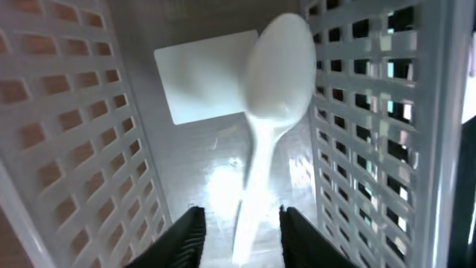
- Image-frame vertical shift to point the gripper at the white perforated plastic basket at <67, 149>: up
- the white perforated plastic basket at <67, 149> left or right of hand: left
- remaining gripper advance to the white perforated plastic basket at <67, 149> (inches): 0.2
